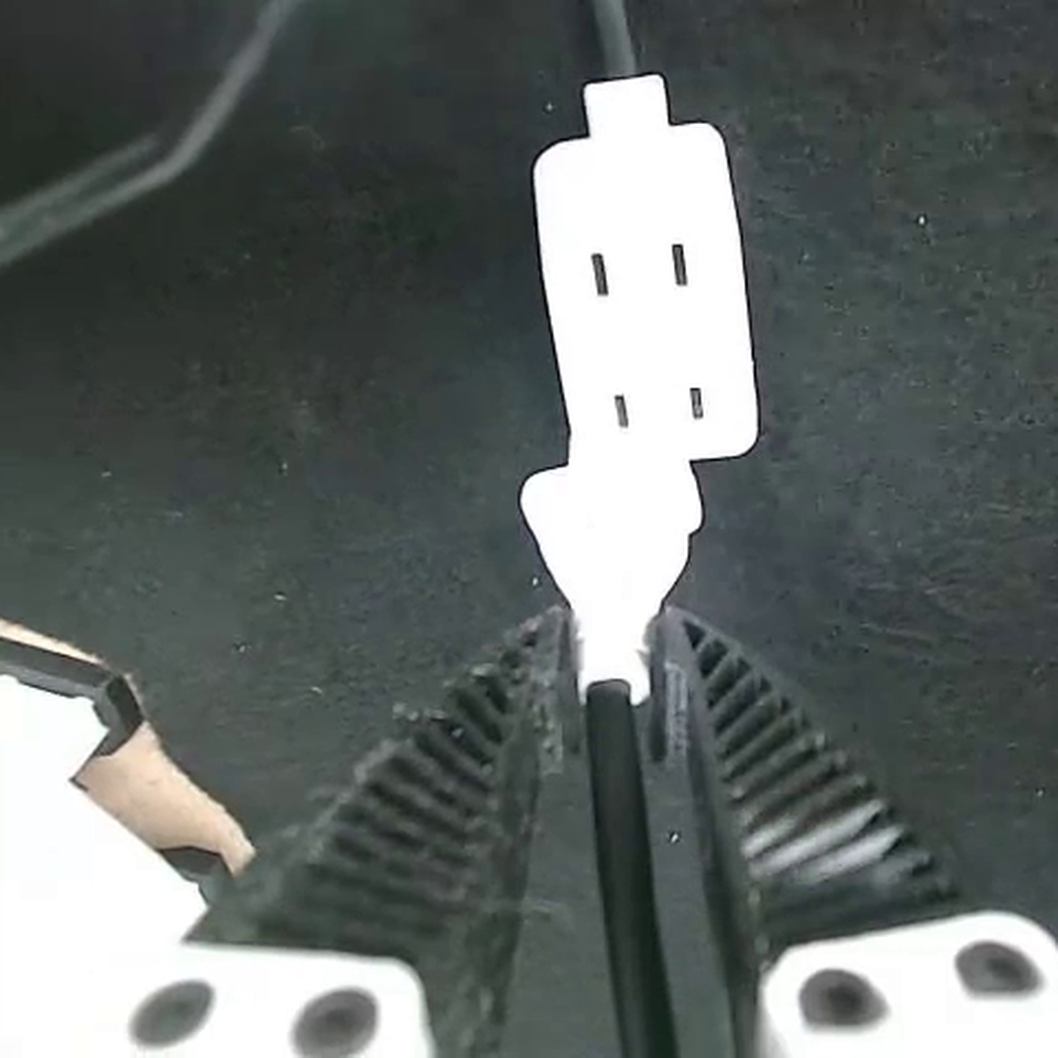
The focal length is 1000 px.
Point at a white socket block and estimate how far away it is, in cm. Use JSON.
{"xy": [642, 265], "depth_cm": 14.2}
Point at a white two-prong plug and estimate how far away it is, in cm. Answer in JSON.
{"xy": [616, 541], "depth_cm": 13.8}
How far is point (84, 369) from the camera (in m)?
0.176
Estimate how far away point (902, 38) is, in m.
0.150
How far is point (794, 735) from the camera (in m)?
0.106
